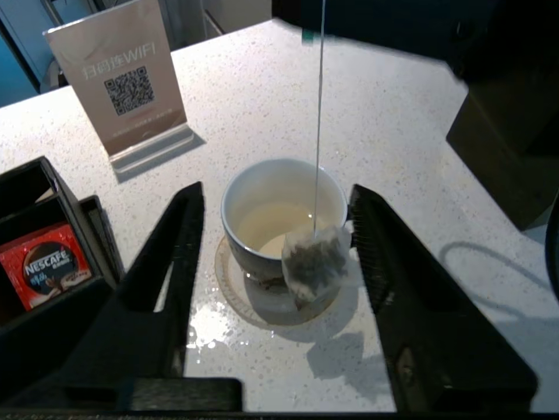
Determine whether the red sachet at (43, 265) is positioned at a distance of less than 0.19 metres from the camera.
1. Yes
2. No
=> 2
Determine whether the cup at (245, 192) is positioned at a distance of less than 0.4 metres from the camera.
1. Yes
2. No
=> 1
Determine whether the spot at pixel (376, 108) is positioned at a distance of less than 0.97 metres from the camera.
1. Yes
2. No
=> 1
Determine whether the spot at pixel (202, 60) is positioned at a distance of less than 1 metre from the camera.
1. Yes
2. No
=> 1
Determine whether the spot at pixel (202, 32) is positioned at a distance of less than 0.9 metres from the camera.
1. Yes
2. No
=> 2
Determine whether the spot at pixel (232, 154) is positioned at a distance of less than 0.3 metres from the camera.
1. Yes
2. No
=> 2
